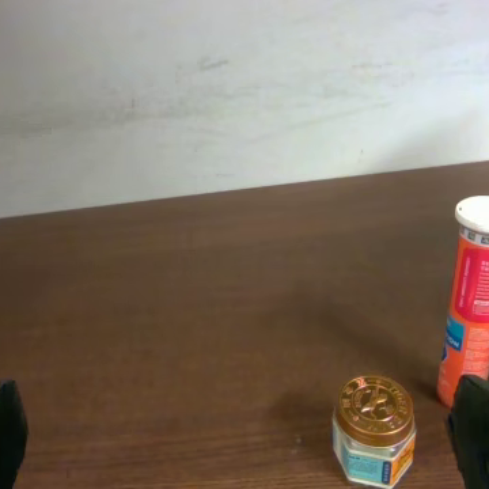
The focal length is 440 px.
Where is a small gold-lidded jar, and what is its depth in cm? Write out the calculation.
Pixel: (374, 420)
Opposite edges: (333, 431), (414, 431)
Apparent span = 414 - 333 = 81 px
Real span ~ 4.1 cm
Distance from the camera = focal length * real span / apparent span = 440 * 4.1 / 81 = 22.3 cm
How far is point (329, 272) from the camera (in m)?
0.429
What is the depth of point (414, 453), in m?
0.257
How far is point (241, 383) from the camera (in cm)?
32.1
